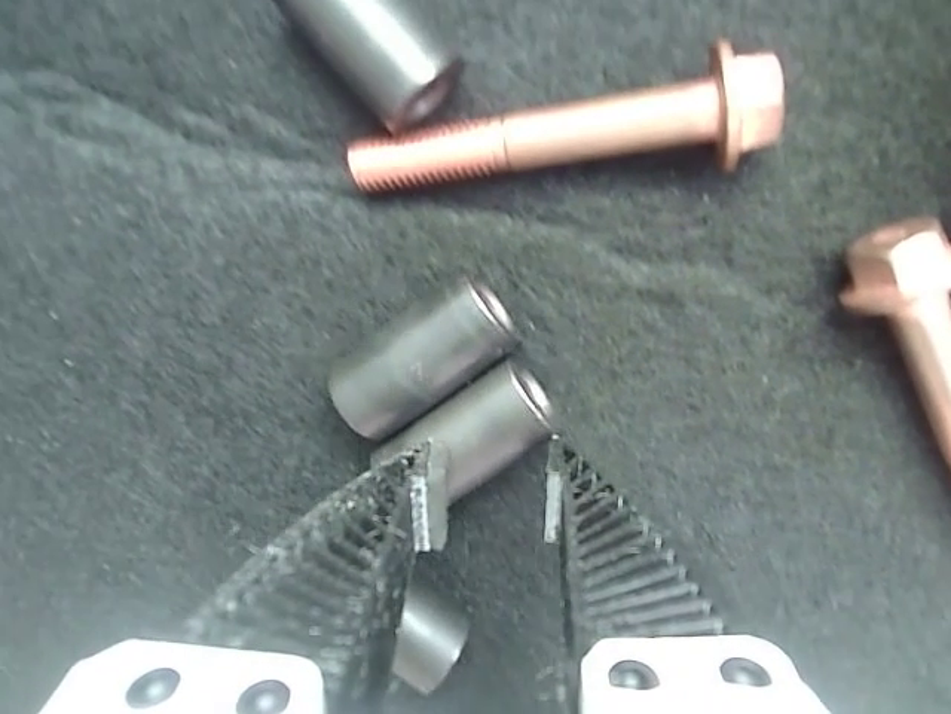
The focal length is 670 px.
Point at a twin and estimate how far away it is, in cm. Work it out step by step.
Pixel: (418, 365)
Opposite edges: (394, 321), (447, 397)
Size in pixels = √((447 − 394)² + (397 − 321)²) = 93 px
True size ≈ 2.0 cm
Distance = focal length × true size ÷ size in pixels = 670 × 2.0 ÷ 93 = 14.4 cm
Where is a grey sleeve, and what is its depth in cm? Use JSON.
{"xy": [468, 433], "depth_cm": 13.9}
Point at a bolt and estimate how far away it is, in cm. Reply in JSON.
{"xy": [580, 127], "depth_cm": 13.0}
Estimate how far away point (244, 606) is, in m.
0.089
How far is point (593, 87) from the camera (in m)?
0.136
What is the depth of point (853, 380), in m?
0.137
